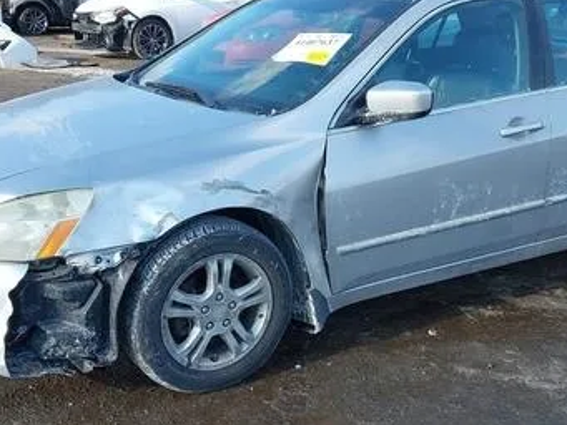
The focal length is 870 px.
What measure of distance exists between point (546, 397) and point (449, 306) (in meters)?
0.99

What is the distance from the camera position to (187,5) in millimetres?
14472

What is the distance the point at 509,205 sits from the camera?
423cm

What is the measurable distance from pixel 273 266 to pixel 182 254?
1.40 feet

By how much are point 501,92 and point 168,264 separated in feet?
6.25

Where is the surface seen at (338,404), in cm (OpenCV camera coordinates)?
(22, 78, 352)

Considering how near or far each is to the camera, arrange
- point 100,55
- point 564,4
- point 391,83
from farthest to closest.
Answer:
point 100,55 → point 564,4 → point 391,83

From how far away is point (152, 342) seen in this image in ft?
11.0

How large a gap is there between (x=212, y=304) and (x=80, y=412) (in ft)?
2.17

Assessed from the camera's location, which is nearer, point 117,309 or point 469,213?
point 117,309

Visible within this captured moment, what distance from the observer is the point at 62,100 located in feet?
14.0

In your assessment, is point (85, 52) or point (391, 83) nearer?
point (391, 83)

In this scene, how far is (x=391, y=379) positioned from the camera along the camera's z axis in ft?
12.2

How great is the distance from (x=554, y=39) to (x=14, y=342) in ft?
9.82

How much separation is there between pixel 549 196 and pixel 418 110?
3.60ft

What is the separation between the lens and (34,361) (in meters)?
3.23

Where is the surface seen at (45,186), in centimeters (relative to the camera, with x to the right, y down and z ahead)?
(-88, -9, 326)

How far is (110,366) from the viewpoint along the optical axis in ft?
12.3

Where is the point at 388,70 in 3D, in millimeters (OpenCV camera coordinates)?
(471, -637, 3897)

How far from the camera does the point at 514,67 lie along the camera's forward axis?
4.28 m

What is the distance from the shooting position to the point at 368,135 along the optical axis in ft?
12.4

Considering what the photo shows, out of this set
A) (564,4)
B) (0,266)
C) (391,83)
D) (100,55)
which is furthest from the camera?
(100,55)

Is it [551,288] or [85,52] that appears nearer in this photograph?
[551,288]
